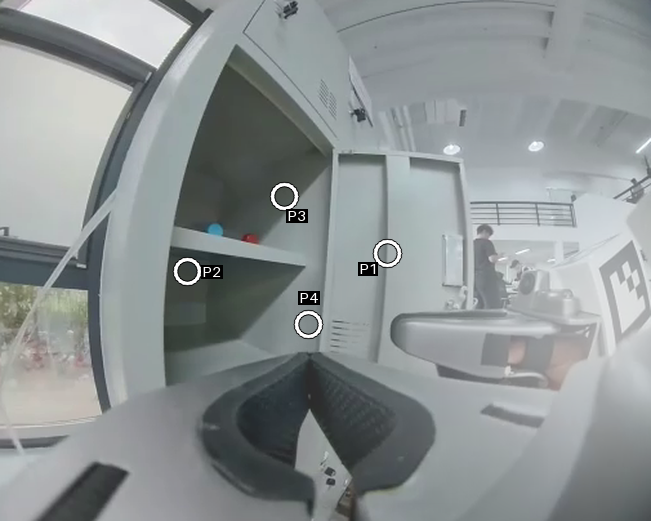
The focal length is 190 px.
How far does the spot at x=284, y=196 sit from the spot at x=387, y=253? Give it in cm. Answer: around 25.2 cm
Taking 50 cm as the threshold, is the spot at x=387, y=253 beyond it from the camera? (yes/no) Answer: no
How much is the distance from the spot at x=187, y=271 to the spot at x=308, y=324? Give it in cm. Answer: around 38.8 cm
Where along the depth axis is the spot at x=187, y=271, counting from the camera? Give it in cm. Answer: around 47.1 cm
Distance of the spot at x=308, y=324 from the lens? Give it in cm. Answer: around 35.1 cm
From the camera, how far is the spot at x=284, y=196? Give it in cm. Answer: around 41.4 cm
